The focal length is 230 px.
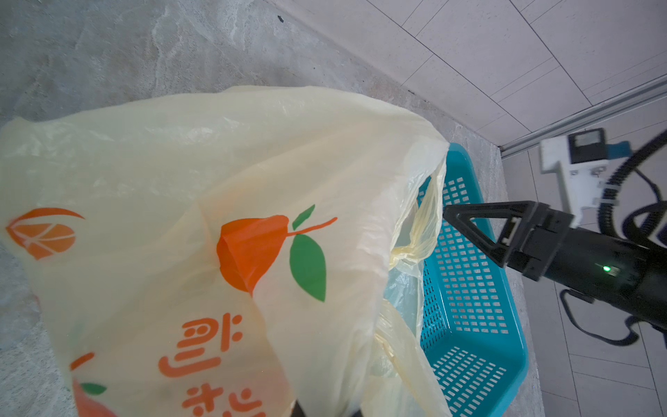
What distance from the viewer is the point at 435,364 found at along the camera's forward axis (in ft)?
1.29

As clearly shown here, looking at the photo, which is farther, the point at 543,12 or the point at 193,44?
the point at 543,12

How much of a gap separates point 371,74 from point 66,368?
22.41 inches

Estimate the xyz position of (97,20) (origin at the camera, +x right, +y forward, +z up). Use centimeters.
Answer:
(-24.3, 24.9, 19.9)

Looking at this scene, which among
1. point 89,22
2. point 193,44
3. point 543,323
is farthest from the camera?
point 543,323

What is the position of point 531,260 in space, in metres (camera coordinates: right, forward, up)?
(0.204, 0.228, -0.039)

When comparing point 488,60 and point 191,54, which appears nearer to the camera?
point 191,54

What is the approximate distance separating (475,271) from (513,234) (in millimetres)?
222

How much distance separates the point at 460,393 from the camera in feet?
1.10

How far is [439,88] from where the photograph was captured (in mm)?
556

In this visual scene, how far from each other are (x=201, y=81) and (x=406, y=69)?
0.42 meters

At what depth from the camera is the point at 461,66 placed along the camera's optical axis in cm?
50.3

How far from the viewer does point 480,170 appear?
658mm

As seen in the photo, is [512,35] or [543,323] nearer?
[512,35]

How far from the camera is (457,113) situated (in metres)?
0.63

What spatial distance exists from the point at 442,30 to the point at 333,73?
0.23 meters

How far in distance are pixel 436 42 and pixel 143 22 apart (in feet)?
1.58

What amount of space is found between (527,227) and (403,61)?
16.32 inches

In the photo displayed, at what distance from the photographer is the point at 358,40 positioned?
45.3 cm

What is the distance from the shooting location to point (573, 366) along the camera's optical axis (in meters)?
0.59

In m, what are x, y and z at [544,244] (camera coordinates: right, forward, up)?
(0.212, 0.223, -0.023)

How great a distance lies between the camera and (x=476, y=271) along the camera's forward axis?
1.400ft

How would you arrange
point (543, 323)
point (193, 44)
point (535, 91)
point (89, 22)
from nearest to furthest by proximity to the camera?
point (89, 22)
point (193, 44)
point (535, 91)
point (543, 323)
